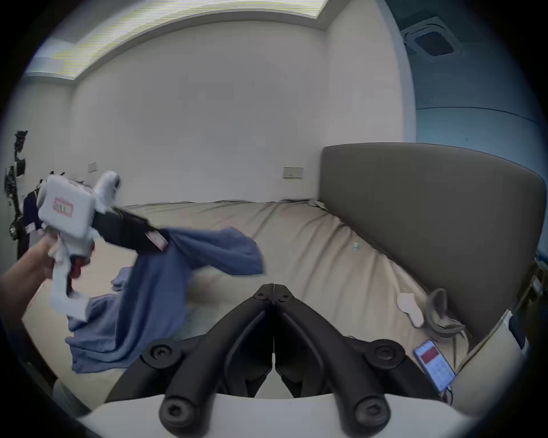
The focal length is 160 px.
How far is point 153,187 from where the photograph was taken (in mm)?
1215

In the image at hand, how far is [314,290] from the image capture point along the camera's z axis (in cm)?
46.1

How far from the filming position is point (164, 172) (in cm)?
119.0

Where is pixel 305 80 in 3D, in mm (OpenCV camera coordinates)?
(276, -1204, 1048)

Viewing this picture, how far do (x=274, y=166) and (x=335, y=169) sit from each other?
511mm

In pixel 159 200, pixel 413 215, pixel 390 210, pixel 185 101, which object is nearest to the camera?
pixel 413 215

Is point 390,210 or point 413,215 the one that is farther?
point 390,210

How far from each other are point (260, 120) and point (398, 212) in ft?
3.839

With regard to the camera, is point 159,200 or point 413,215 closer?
point 413,215

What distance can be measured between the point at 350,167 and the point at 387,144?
320 mm

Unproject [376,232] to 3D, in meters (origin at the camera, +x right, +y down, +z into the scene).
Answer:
(0.499, 0.064, 0.690)

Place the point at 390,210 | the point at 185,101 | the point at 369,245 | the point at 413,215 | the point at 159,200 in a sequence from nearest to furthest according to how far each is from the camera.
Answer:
the point at 413,215
the point at 390,210
the point at 369,245
the point at 185,101
the point at 159,200

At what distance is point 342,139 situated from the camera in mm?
1285

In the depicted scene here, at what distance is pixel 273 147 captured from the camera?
1262 mm

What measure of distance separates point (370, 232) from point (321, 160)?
808mm

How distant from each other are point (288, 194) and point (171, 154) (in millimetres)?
1101

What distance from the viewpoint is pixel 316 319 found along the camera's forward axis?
6.8 cm

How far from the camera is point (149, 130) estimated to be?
101.5cm

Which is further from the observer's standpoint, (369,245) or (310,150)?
(310,150)

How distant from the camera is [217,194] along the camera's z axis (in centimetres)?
134.1

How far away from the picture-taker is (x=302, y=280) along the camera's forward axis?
50.6 centimetres

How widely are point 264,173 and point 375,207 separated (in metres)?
0.922

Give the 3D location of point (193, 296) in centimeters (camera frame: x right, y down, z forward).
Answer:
(-23.5, 22.8, 40.5)
